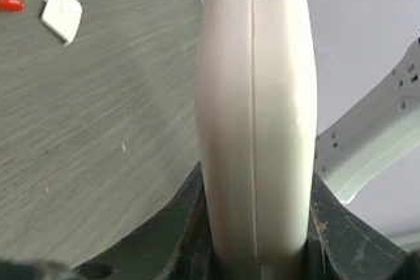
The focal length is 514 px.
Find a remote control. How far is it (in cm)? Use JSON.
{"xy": [257, 94], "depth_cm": 7.2}
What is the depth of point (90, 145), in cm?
42.3
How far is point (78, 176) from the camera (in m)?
0.40
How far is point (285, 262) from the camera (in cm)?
9.1
